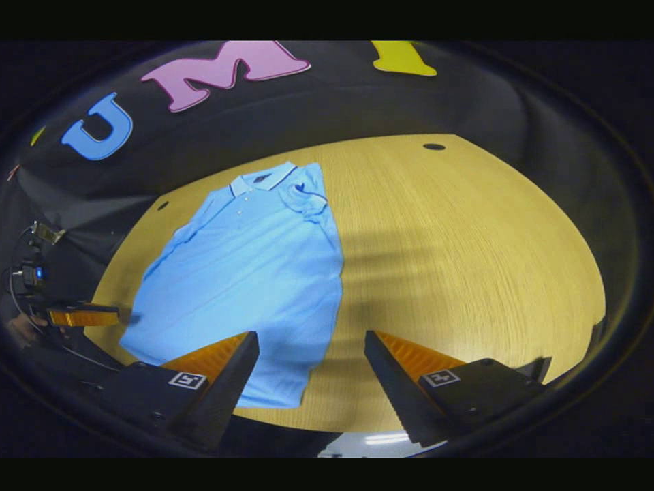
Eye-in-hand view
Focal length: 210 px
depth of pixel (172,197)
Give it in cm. roughly 57.2 centimetres
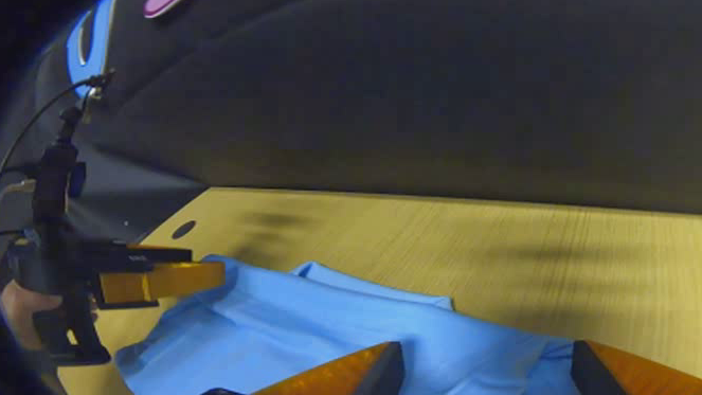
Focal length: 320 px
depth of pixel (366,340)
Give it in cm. roughly 19.2 centimetres
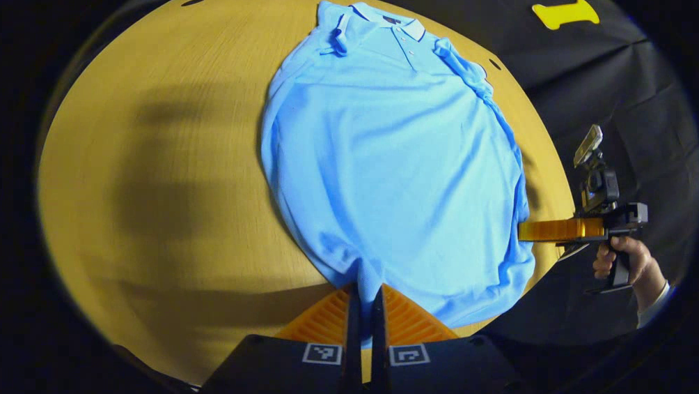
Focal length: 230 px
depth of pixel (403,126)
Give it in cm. roughly 20.8 centimetres
